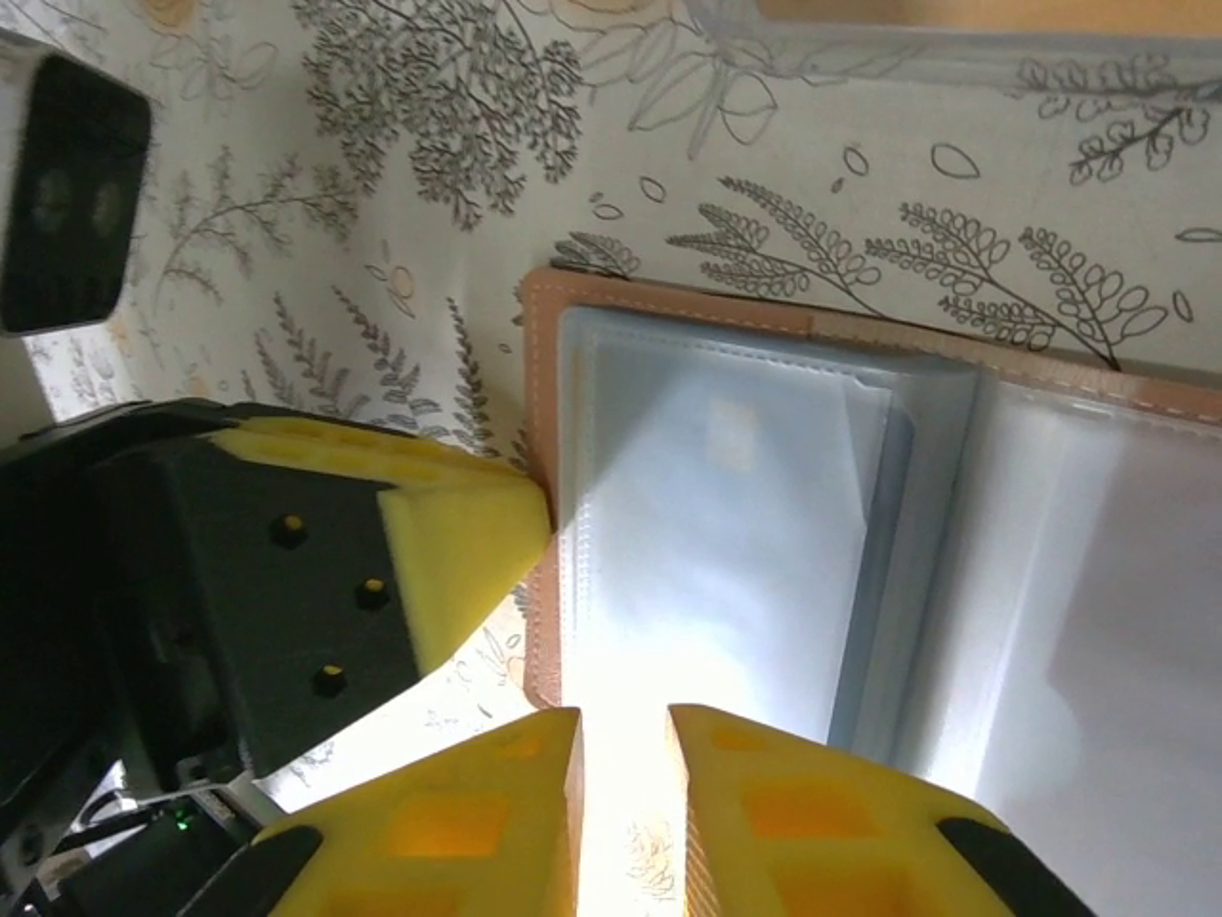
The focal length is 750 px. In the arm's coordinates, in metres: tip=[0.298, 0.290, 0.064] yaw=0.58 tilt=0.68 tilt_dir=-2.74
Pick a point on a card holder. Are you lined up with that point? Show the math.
Card holder: pixel (745, 535)
Spot straight below the gripper: (760, 622)
Offset right in the picture: about -0.004 m
Offset up in the picture: about 0.014 m
Picture right, in the arm's axes = (cos(yaw), sin(yaw)) = (cos(0.58), sin(0.58)) = (0.836, 0.548)
Picture up, in the arm's axes = (-sin(yaw), cos(yaw)) = (-0.548, 0.836)
Move = offset right * picture right + offset up * picture up = -0.004 * (0.836, 0.548) + 0.014 * (-0.548, 0.836) = (-0.011, 0.010) m
Target = tip + move = (0.298, 0.290) + (-0.011, 0.010) = (0.287, 0.300) m
Length of the move = sqrt((-0.011)^2 + 0.010^2) = 0.015 m
Lined up (within 0.02 m)? 0.015 < 0.02, so yes
